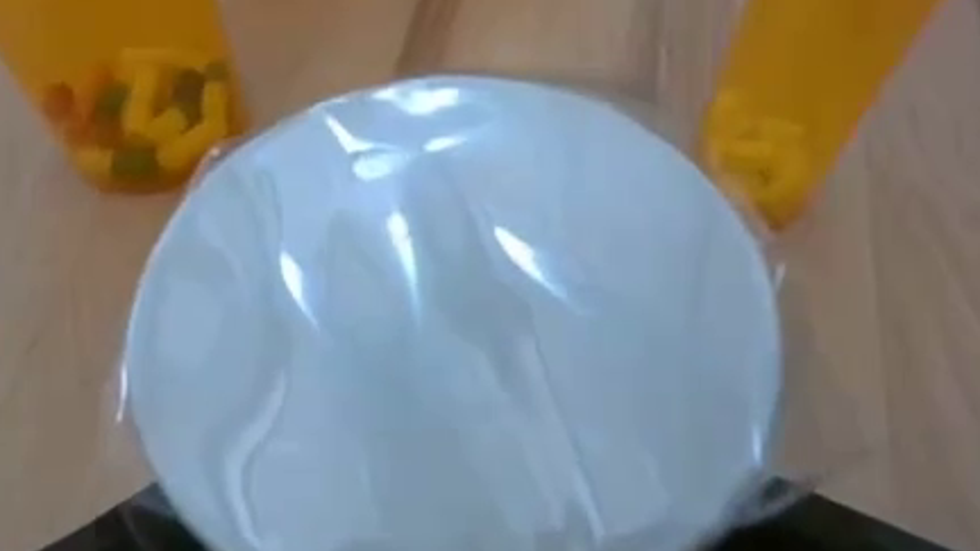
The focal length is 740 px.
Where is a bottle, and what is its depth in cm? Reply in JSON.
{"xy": [454, 352], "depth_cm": 7.4}
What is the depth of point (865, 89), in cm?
10.2
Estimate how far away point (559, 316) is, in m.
0.07
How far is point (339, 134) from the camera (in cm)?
8.4
